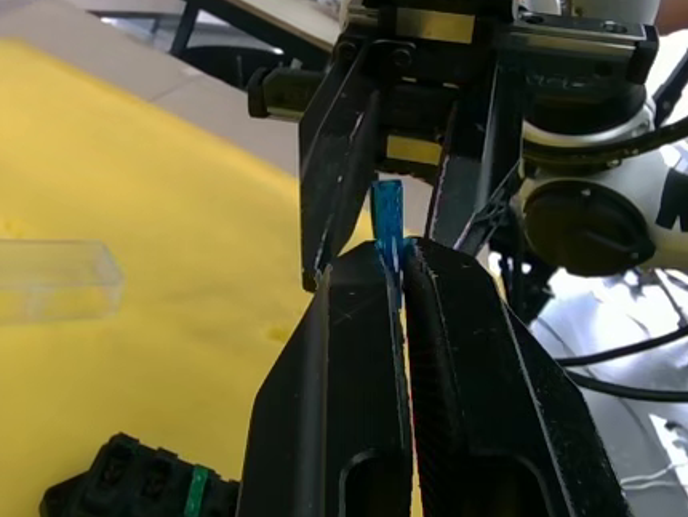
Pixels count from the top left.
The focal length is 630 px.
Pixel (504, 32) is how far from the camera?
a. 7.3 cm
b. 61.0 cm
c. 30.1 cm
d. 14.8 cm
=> d.
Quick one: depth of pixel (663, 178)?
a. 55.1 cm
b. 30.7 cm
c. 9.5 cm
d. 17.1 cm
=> b.
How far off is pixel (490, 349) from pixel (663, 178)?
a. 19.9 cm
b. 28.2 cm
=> b.
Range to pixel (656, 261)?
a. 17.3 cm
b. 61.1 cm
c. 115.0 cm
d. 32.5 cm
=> d.
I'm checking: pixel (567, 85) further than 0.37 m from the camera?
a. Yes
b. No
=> b.
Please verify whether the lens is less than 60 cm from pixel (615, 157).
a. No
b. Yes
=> b.
